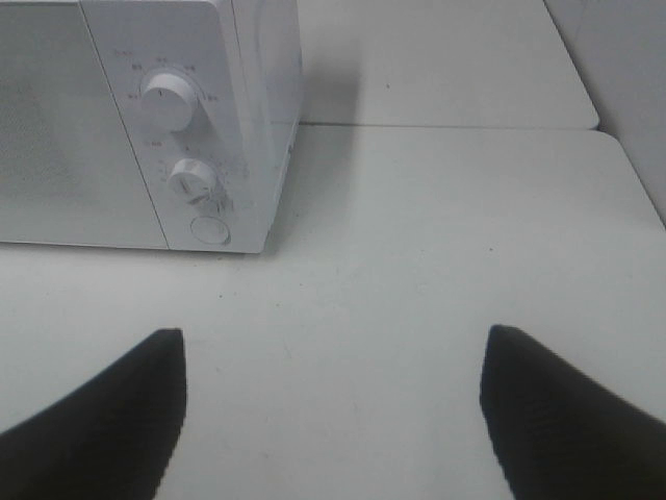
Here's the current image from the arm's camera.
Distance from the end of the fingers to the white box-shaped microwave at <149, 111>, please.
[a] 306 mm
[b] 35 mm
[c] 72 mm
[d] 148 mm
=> [a]
